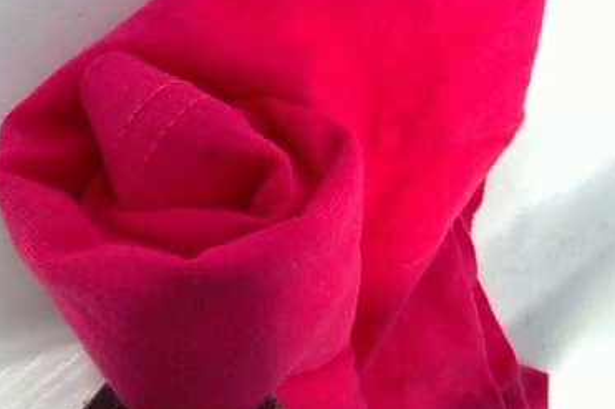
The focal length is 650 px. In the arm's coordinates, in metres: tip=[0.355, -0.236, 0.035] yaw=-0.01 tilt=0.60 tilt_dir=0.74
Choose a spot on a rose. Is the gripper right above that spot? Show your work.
Rose: pixel (241, 232)
Going straight down, the gripper lands at: (153, 326)
Gap right in the image ≈ 0.006 m
Gap up in the image ≈ 0.039 m
Image right, in the arm's axes = (cos(yaw), sin(yaw)) = (cos(-0.01), sin(-0.01)) = (1.000, -0.010)
Image up, in the arm's axes = (-sin(yaw), cos(yaw)) = (0.010, 1.000)
Move = gap right · image right + gap up · image up = 0.006 · (1.000, -0.010) + 0.039 · (0.010, 1.000) = (0.006, 0.039) m
Goal = tip + move = (0.355, -0.236) + (0.006, 0.039) = (0.361, -0.197) m
Distance to move = √(0.006² + 0.039²) = 0.039 m
Lined up (within 0.02 m)? 0.039 ≥ 0.02, so no
